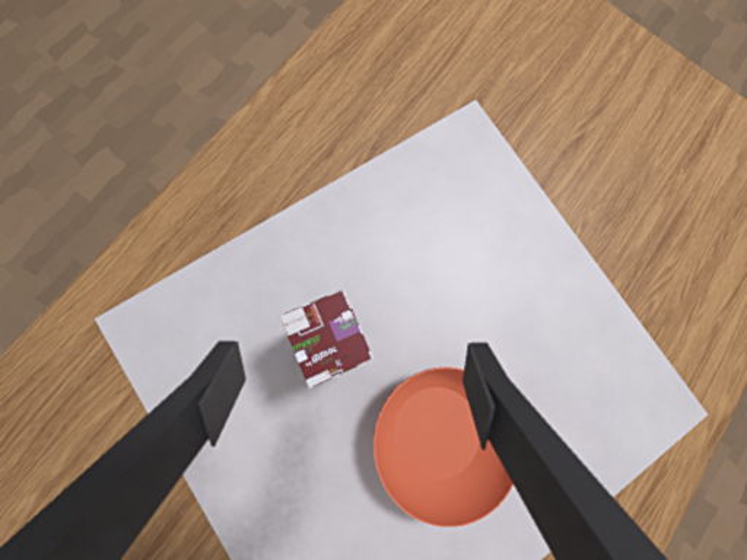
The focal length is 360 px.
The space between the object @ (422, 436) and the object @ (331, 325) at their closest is 1.6 inches.
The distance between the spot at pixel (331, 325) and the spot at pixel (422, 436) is 7.3 inches.
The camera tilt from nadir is 11 deg.
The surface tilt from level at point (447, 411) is 0 deg.
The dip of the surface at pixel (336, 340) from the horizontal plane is 0 deg.
